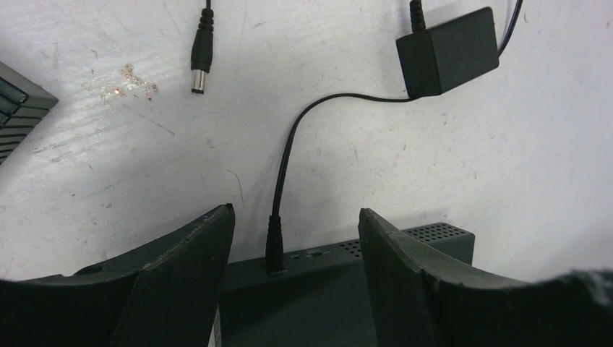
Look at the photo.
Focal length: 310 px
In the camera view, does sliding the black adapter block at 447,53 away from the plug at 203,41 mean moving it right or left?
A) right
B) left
A
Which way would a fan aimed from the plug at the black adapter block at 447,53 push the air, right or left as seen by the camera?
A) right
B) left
A
